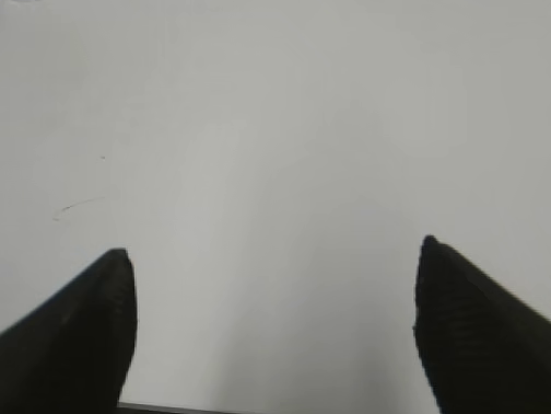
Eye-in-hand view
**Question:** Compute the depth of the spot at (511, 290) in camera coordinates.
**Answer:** 14.1 inches

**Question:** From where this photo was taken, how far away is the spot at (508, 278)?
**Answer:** 14.3 inches

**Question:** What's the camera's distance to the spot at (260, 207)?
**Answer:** 15.1 inches

